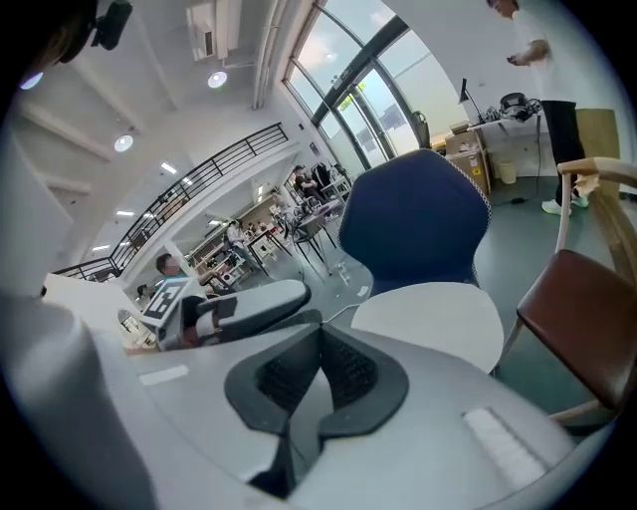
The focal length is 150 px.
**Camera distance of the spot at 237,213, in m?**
4.676 m

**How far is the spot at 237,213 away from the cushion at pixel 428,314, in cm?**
558.2 cm

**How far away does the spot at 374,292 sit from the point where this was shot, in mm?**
524 mm

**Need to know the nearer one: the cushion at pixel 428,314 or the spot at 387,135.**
the cushion at pixel 428,314

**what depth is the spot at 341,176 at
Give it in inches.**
134.7 in

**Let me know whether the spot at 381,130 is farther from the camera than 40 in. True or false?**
true

